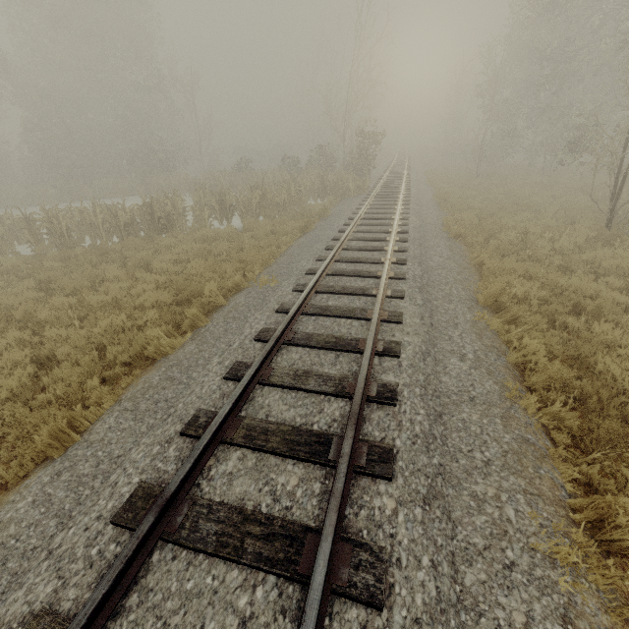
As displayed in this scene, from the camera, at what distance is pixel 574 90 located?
20672mm

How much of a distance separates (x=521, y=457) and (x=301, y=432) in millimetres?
2491

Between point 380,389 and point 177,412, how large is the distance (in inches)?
108

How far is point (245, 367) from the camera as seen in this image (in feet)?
15.8

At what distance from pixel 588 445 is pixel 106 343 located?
8.13 m

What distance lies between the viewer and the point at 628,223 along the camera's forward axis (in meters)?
10.3

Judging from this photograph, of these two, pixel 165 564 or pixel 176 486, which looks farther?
pixel 176 486

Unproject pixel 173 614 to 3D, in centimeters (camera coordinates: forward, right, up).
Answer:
(235, -105, -224)

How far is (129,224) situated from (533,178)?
2499cm

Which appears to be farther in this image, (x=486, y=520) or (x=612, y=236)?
(x=612, y=236)

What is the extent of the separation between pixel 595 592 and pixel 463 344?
332cm

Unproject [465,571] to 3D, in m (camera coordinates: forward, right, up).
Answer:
(2.61, 1.25, -2.13)

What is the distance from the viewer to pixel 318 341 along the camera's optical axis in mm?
5324

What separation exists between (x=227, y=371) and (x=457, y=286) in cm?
559

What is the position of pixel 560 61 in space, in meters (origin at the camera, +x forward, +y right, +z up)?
(18.91, 14.80, 15.21)

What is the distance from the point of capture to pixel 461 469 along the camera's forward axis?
11.2 feet

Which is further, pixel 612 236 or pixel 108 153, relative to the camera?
pixel 108 153

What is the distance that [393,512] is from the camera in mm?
2908

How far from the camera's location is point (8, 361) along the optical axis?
5.67 m

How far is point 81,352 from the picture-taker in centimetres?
636

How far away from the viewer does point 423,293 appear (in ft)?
23.0

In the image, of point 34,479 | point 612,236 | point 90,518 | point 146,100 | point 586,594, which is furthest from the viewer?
point 146,100

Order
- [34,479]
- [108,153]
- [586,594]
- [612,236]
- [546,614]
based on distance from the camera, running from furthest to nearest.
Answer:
1. [108,153]
2. [612,236]
3. [34,479]
4. [586,594]
5. [546,614]
